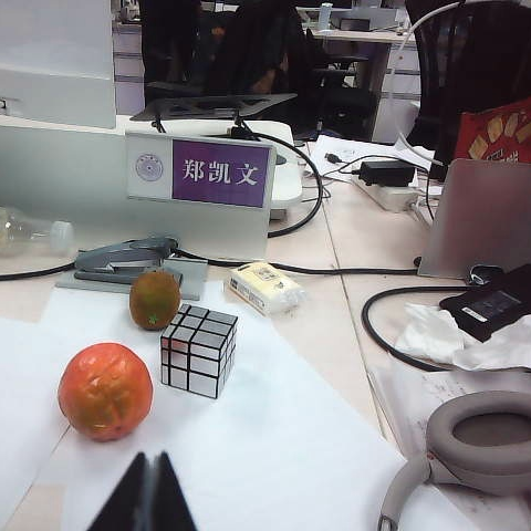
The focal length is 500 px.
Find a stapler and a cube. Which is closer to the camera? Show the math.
Stapler: pixel (121, 262), depth ≈ 62.1 cm
Cube: pixel (197, 342), depth ≈ 44.5 cm
Compare the depths: 44.5 < 62.1
Closer to the camera: cube
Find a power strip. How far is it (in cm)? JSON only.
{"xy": [394, 198], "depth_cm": 86.6}
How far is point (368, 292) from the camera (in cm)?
64.0
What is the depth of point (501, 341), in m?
0.510
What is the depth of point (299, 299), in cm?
58.9
